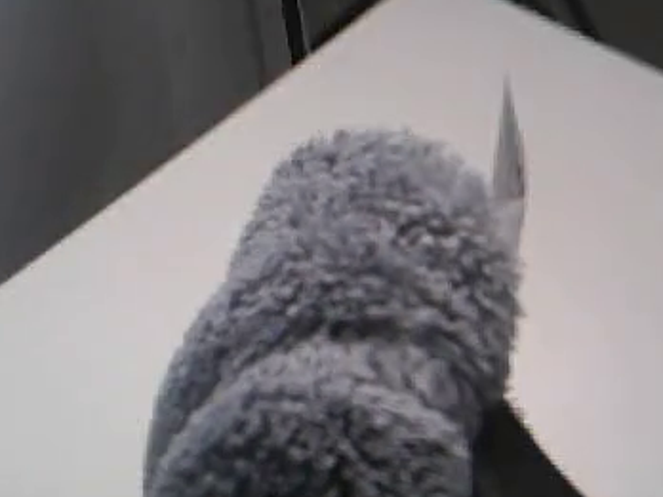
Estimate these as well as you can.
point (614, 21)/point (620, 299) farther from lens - point (614, 21)
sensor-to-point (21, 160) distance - 111 centimeters
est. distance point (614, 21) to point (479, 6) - 134 centimeters
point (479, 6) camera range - 77 centimeters
